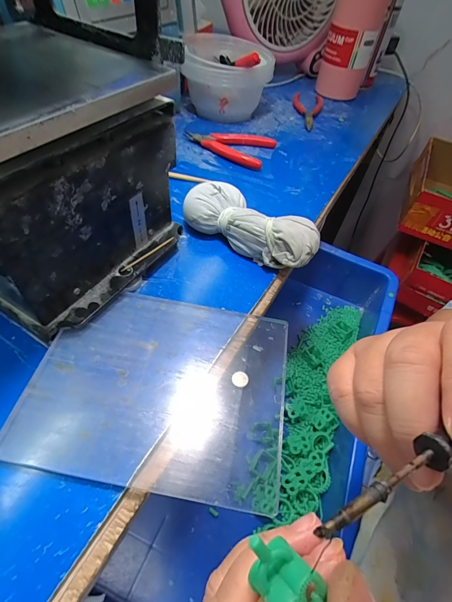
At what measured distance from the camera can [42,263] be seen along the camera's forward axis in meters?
0.201

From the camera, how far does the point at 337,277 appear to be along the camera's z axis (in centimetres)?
44.1

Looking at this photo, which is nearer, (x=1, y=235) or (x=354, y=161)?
(x=1, y=235)

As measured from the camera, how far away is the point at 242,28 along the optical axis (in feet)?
1.777

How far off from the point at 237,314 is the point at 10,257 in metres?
0.159

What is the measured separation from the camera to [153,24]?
191mm

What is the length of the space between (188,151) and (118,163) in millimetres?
242

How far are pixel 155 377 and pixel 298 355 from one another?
0.229 meters

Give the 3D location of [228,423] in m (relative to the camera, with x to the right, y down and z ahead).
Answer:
(0.002, 0.080, 0.207)

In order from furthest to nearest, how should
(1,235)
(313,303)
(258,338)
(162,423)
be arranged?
(313,303) > (258,338) > (162,423) > (1,235)

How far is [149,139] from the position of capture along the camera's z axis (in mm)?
227

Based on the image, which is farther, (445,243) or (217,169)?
(445,243)

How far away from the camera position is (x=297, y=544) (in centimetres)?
11.3

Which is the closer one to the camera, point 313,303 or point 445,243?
point 313,303

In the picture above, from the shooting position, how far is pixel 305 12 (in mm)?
545

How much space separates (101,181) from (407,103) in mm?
767

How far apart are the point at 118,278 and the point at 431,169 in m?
0.818

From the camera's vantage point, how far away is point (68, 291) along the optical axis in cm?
23.3

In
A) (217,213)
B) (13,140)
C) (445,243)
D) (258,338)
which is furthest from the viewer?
(445,243)

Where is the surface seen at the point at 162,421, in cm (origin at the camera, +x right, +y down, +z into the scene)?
(-4.1, 7.8, 20.6)

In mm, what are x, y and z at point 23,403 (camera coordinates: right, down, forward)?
(-131, 66, 205)

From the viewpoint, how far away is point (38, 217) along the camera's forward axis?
179 mm

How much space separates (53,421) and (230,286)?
167mm
